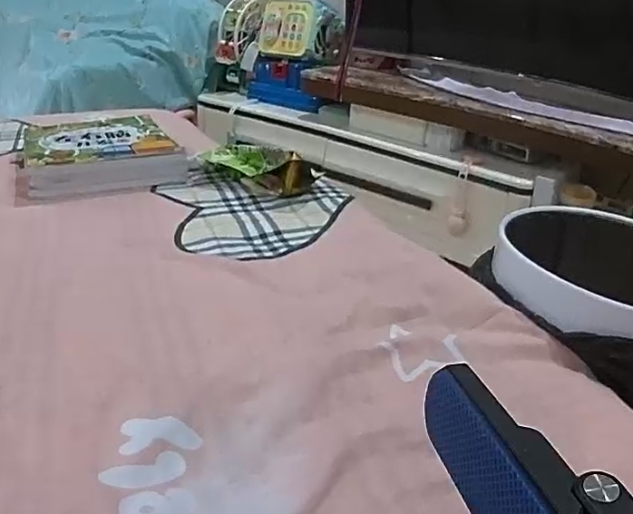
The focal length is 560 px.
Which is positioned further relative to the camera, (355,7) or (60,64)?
(60,64)

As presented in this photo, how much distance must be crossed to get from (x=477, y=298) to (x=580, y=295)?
0.070m

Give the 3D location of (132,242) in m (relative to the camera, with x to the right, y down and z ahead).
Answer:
(-0.139, -0.010, 0.409)

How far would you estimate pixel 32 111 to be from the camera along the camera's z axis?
159.7 cm

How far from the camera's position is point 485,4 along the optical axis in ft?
4.286

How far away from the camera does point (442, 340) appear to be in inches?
12.69

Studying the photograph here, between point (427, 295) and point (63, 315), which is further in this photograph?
point (427, 295)

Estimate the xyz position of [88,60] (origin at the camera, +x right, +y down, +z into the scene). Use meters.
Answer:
(-0.707, -0.626, 1.591)

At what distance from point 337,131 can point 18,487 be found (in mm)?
1375

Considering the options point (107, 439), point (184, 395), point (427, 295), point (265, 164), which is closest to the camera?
point (107, 439)

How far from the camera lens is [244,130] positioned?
171.5 cm

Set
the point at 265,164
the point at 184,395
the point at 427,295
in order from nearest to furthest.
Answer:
the point at 184,395, the point at 427,295, the point at 265,164

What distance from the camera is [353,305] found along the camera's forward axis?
1.156 feet

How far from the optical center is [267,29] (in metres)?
1.693

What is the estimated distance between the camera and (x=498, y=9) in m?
1.288

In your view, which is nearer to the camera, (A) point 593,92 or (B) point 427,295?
(B) point 427,295

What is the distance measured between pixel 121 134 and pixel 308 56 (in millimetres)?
1165

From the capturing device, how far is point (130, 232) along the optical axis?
424mm

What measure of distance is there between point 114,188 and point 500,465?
1.576 feet

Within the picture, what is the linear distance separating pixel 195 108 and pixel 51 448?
5.786 ft

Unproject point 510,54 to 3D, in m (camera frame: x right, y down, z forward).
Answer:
(0.517, -0.495, 1.314)

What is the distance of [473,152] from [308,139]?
47.1cm

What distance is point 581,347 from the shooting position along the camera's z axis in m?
0.310
